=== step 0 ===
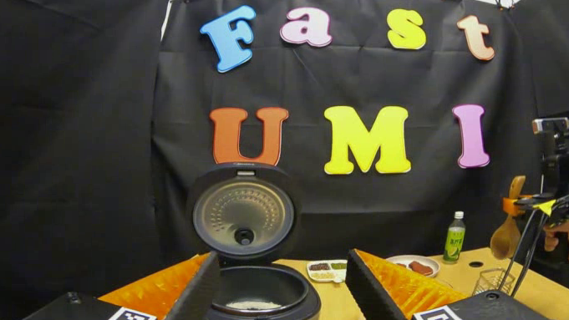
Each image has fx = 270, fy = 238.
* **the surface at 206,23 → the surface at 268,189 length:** 99.7 cm
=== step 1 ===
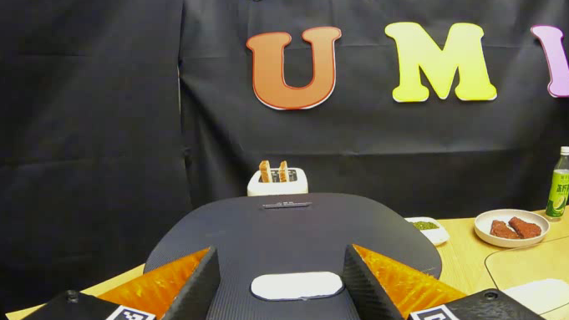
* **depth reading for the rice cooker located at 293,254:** 17.1 cm
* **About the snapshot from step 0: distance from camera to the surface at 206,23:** 103.0 cm
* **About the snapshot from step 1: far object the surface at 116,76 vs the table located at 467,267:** the surface at 116,76
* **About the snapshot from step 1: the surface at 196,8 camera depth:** 80.2 cm
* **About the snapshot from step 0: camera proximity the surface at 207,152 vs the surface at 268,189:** the surface at 268,189
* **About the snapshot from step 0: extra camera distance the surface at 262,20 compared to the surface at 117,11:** 28.2 cm
